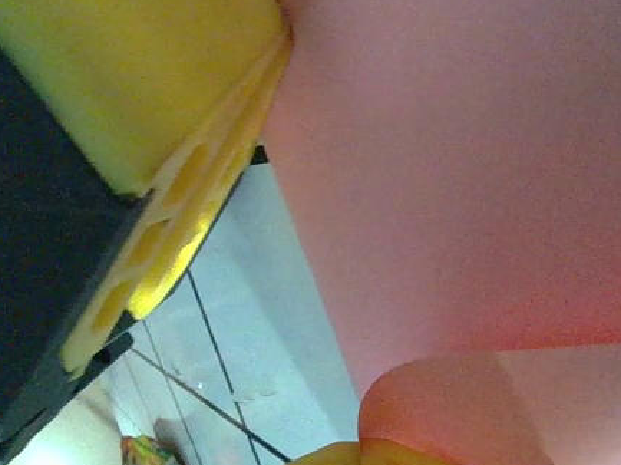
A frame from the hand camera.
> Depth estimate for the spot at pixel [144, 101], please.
6.8cm
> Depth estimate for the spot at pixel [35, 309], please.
6.7cm
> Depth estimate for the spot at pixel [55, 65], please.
6.4cm
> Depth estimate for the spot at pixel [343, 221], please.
10.8cm
